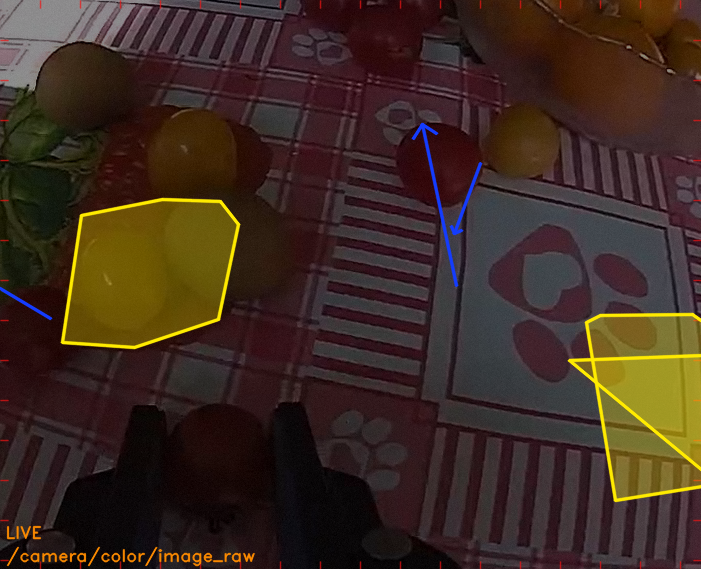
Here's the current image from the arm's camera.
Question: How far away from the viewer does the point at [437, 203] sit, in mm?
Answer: 157

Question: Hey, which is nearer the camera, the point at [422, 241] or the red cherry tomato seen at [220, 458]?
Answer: red cherry tomato seen at [220, 458]

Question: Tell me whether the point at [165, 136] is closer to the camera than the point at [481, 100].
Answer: Yep

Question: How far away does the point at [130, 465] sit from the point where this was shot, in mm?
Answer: 94

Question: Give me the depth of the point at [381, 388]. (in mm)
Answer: 137

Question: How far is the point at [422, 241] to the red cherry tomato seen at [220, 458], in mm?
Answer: 75

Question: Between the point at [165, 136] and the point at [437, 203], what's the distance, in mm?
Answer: 68

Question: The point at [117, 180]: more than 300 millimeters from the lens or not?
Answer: Nope

